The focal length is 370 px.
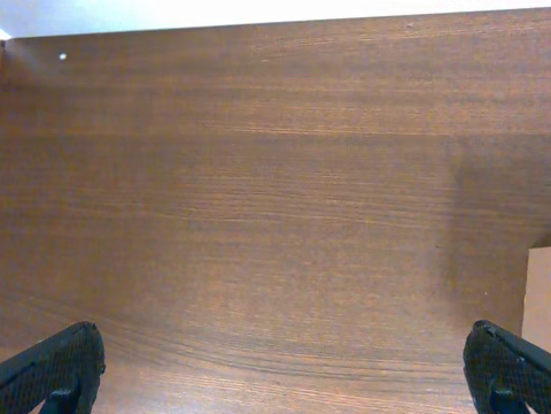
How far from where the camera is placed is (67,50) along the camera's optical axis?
1.755 ft

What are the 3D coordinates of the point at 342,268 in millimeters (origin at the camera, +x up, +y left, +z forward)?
(-67, -73, 403)

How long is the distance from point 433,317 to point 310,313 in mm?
127

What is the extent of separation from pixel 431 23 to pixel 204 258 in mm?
381

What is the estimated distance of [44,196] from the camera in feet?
1.645

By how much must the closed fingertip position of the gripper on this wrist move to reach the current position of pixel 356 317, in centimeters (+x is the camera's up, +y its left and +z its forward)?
(-8.3, -8.3, 29.6)

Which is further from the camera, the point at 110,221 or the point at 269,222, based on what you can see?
the point at 110,221

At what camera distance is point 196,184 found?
0.457 meters

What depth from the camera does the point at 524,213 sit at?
37.4 centimetres

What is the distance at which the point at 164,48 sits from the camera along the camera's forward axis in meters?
0.500

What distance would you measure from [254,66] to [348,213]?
0.719ft

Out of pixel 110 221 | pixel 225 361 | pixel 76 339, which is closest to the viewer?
pixel 76 339

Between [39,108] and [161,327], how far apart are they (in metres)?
0.351

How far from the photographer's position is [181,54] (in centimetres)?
49.3

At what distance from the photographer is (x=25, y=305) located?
47.9 cm

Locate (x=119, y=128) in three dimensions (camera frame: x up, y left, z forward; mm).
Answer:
(103, 203, 494)

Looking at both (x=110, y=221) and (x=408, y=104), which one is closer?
(x=408, y=104)

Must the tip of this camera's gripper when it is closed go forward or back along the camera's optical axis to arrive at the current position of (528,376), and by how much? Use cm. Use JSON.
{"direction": "back", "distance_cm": 2.5}

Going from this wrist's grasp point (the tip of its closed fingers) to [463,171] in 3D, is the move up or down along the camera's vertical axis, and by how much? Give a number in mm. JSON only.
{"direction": "up", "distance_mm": 72}

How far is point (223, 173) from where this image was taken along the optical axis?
0.452 m

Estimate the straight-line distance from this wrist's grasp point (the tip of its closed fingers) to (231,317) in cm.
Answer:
34.1

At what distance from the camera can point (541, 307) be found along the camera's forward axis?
0.328m

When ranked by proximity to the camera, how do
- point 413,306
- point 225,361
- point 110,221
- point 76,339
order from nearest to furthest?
point 76,339 < point 413,306 < point 225,361 < point 110,221

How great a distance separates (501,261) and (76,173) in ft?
1.699

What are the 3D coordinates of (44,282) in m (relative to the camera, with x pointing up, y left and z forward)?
(-0.095, 0.293, 0.479)

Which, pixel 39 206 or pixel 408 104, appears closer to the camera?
pixel 408 104

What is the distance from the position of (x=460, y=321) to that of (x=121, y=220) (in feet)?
1.331
